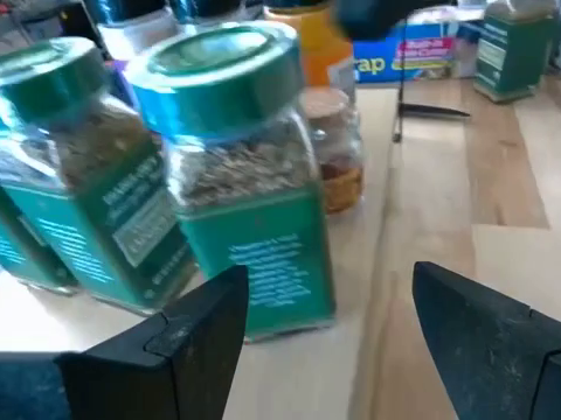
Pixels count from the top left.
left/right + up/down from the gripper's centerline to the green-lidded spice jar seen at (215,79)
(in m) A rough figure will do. Left by 0.03 metres, up by 0.05 metres
